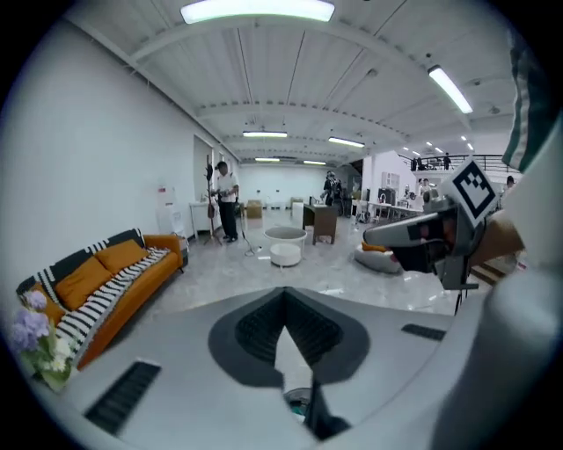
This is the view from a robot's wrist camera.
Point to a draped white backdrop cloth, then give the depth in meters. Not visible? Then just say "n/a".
n/a
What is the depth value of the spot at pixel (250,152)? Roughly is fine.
5.3 metres
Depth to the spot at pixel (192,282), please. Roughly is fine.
1.3 metres
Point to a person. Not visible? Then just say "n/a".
(226,201)
